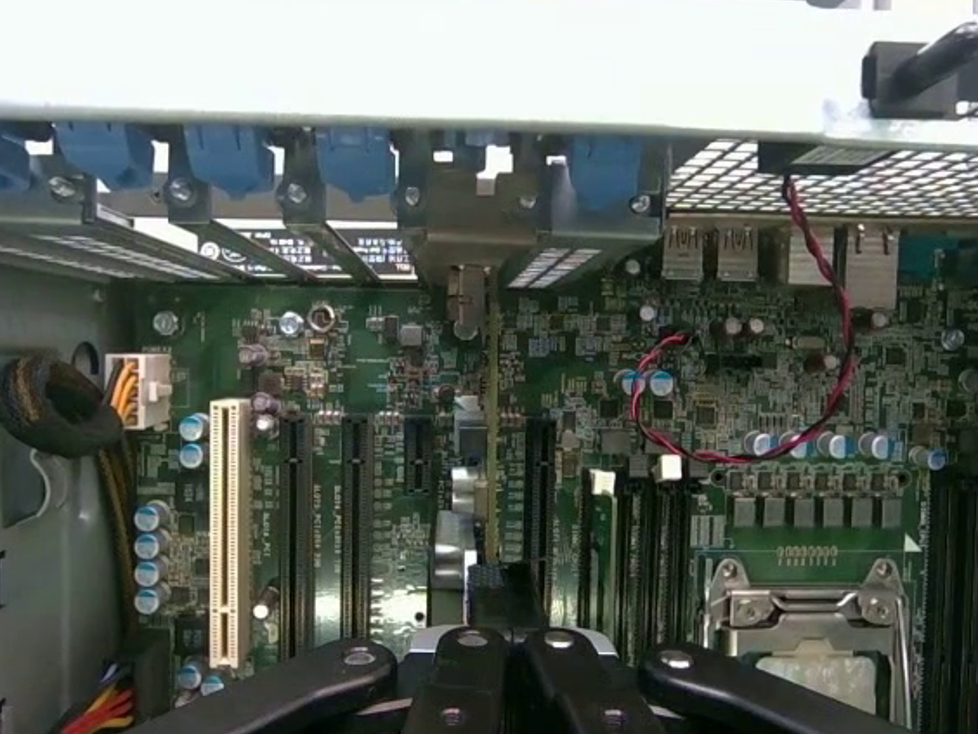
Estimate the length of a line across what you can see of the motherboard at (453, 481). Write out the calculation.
Real size ≈ 27.3 cm
Edges: (139, 472), (931, 496)
Size in pixels = √((931 - 139)² + (496 - 472)²) = 792 px
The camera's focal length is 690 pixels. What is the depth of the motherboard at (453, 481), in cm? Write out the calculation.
Depth = focal length × real size / size in pixels = 690 × 27.3 / 792 = 23.8 cm
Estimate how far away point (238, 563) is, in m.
0.22
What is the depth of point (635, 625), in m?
0.23
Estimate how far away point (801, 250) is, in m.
0.21
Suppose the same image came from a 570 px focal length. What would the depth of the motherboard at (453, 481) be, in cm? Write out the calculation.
Depth = focal length × real size / size in pixels = 570 × 27.3 / 792 = 19.6 cm
